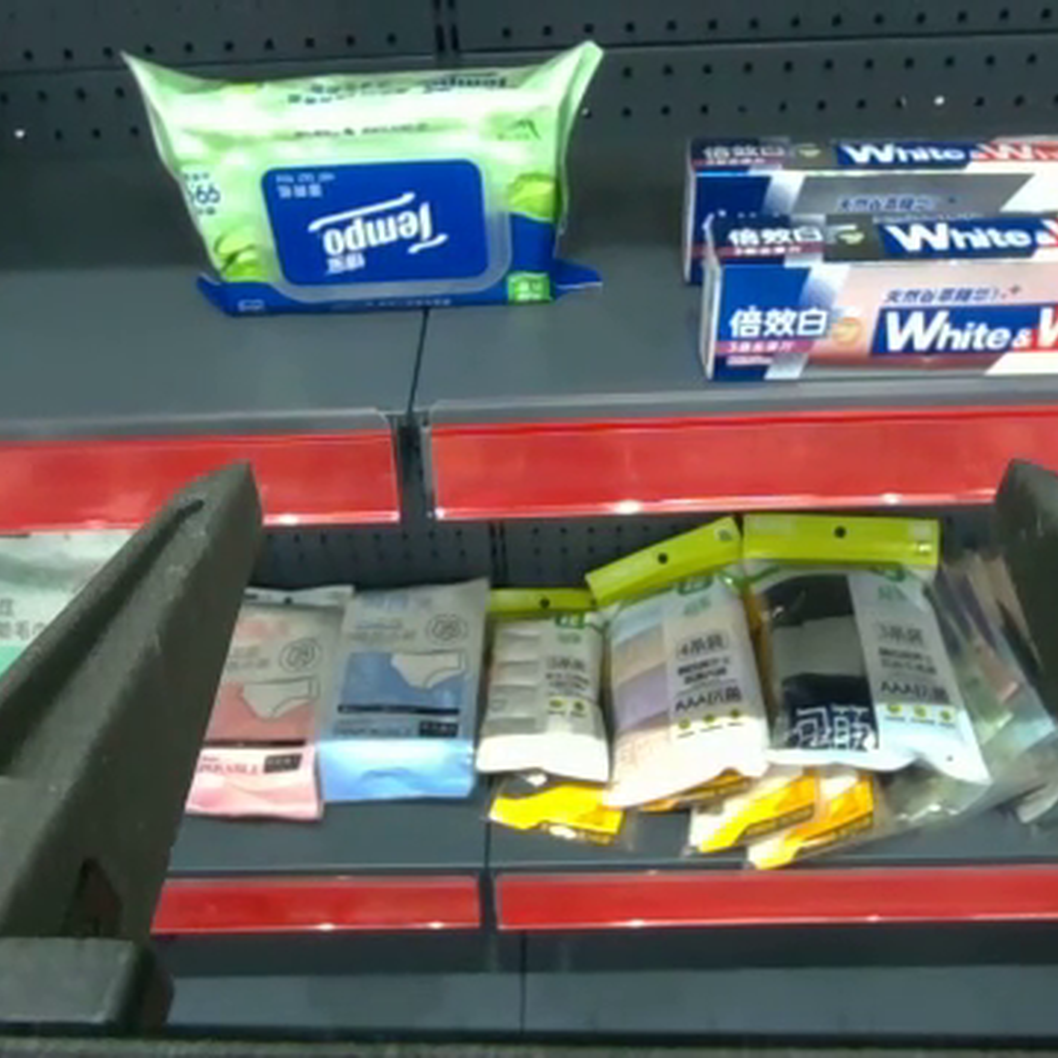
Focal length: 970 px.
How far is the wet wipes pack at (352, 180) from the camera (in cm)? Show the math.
Real size ≈ 16.4 cm
Edges: (180, 185), (565, 175)
Apparent size = √((565 − 180)² + (185 − 175)²) = 385 px
Distance = focal length × real size ÷ apparent size = 970 × 16.4 ÷ 385 = 41.3 cm
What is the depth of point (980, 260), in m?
0.36
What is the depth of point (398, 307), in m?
0.45
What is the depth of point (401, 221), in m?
0.42
